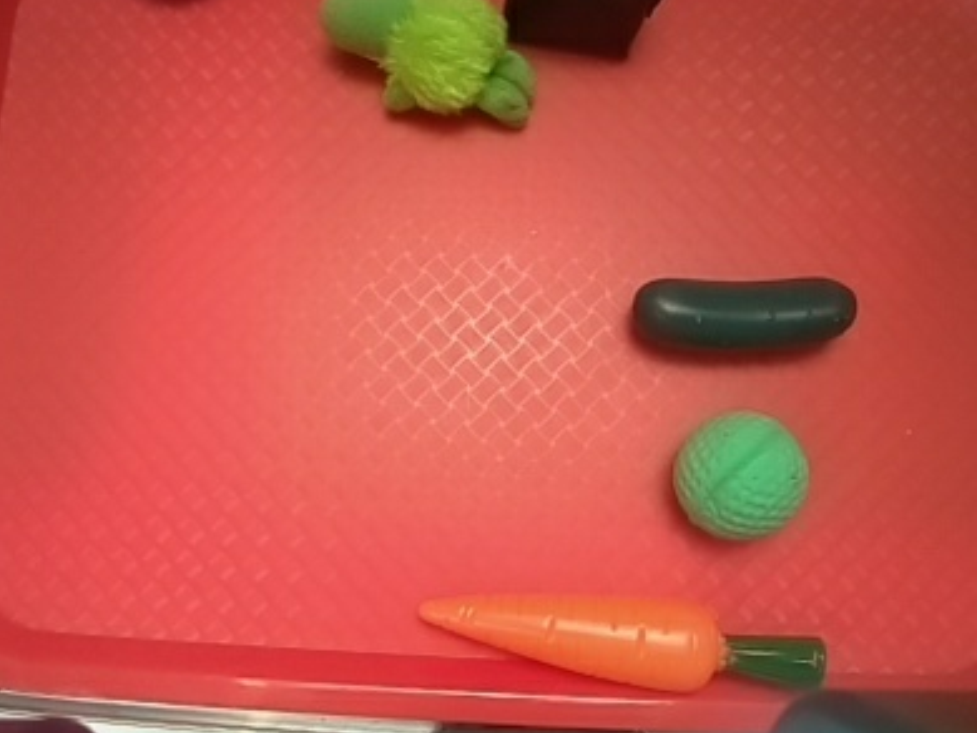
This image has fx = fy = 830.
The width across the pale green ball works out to 4 cm.
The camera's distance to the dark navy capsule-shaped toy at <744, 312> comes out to 27 cm.
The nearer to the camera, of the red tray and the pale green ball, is the pale green ball.
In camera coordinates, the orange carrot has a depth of 27 cm.
